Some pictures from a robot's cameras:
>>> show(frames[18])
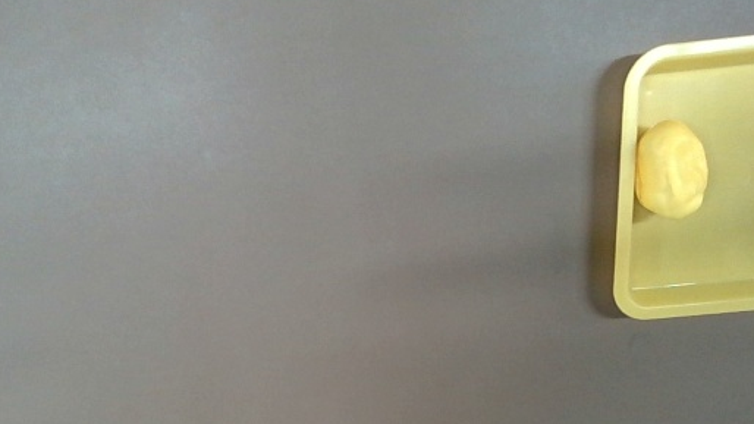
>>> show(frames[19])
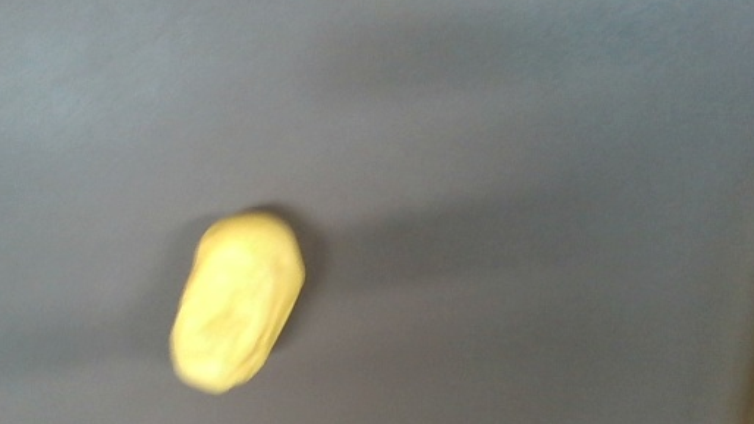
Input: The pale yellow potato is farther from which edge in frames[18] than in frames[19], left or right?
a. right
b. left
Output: b
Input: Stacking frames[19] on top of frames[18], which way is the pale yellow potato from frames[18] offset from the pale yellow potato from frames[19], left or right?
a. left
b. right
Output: b
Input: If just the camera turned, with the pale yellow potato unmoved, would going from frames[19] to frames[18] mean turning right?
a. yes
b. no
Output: b
